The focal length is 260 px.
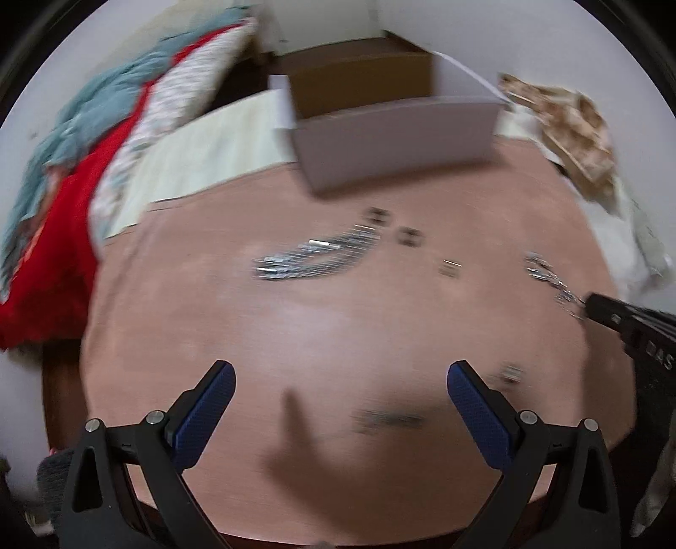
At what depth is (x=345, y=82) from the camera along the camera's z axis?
0.210 meters

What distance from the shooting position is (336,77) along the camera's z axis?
20.4 cm

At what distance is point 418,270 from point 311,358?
3.57 inches

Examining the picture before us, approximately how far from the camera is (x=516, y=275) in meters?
0.157

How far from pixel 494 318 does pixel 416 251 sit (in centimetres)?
7.2

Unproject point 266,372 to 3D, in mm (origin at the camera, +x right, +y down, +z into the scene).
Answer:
(-48, 56, 160)

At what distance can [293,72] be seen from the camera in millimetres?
189

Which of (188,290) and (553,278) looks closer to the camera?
(553,278)

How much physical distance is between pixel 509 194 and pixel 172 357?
31.5 cm

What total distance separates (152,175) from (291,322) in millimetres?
324

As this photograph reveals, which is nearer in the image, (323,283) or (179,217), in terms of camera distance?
(323,283)

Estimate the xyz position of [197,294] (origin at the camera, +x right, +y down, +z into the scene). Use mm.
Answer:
(-116, 6, 190)

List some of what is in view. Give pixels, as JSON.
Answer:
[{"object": "chain", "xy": [313, 256]}]

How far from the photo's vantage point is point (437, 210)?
0.607ft

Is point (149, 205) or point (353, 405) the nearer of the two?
point (353, 405)

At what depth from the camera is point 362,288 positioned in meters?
0.171

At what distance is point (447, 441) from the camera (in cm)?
12.7

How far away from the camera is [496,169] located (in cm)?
19.3
